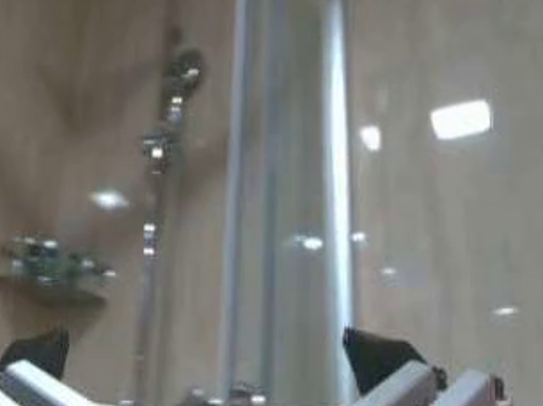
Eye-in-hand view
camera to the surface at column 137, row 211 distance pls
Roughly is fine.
1.6m
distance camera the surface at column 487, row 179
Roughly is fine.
1.3m
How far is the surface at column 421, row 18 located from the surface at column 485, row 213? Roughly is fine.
0.4m
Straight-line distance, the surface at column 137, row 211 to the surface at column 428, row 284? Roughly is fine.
0.8m
